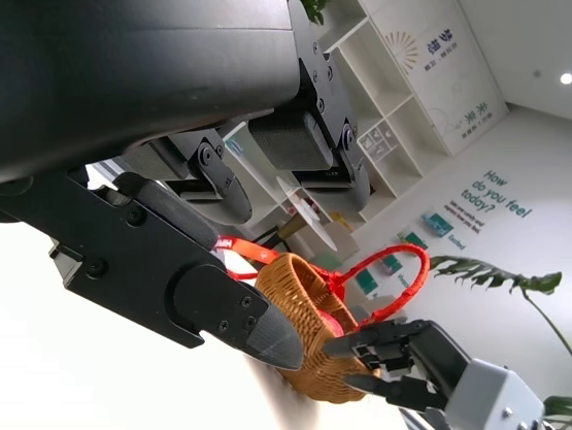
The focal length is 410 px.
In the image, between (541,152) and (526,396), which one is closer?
(526,396)

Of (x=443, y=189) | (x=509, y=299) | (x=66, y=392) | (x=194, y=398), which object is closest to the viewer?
(x=66, y=392)

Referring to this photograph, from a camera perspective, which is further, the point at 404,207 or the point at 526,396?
the point at 404,207

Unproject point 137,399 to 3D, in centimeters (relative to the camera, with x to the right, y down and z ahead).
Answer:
(-10.0, 12.5, 28.0)

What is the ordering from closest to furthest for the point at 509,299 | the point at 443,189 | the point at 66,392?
the point at 66,392 → the point at 509,299 → the point at 443,189

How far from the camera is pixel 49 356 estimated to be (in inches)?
9.76

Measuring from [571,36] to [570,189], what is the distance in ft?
3.583

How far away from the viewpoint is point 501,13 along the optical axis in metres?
3.090

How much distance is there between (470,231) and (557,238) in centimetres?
62.6

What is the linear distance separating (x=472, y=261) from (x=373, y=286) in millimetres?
1478

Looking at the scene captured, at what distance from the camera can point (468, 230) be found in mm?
3325

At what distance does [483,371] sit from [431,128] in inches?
155.07

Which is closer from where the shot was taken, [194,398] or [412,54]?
[194,398]

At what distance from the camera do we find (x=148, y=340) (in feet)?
1.101

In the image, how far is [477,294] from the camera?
9.588 feet

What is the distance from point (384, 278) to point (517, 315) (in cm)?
109.4

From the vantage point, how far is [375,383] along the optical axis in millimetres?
412

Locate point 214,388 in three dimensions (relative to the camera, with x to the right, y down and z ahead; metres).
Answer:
(-0.062, 0.152, 0.362)

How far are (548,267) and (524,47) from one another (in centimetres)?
174.4

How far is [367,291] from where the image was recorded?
3.537 meters

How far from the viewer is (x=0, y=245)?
0.275m

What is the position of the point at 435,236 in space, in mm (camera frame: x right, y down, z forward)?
(1281, 185, 3474)

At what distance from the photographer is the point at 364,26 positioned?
11.390 feet
